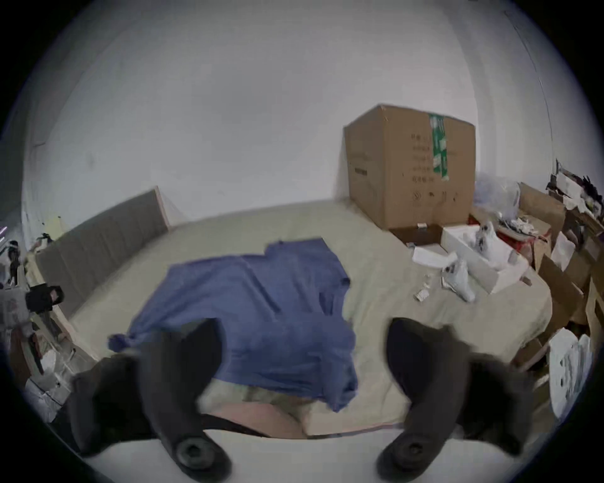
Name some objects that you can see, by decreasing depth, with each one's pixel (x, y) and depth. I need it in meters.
1. large cardboard box: [407, 167], 0.575 m
2. white paper: [421, 256], 0.485 m
3. blue t-shirt: [278, 311], 0.378 m

